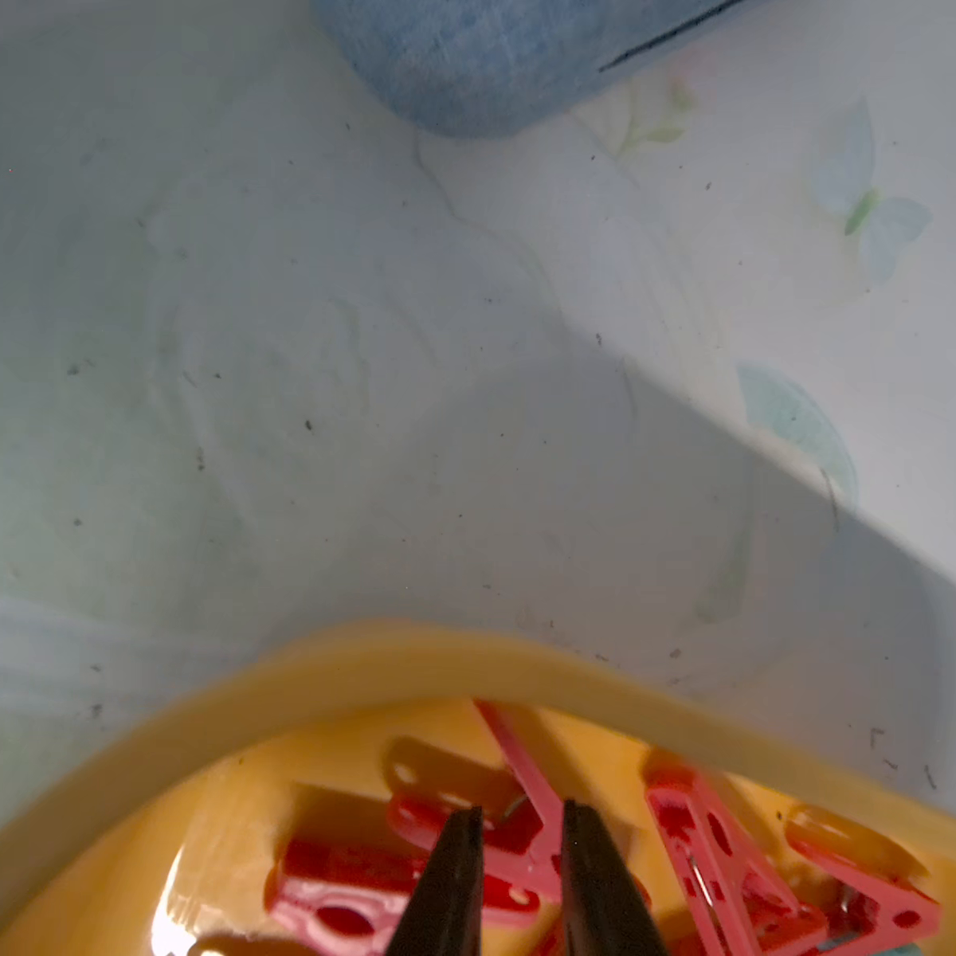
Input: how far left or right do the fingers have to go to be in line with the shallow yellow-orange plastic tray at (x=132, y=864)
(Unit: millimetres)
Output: Left by 71 mm.
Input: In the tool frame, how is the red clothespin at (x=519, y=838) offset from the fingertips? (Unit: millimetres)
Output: Left by 1 mm; down by 27 mm; forward by 13 mm.
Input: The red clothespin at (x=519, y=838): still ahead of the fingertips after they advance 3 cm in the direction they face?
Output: No.
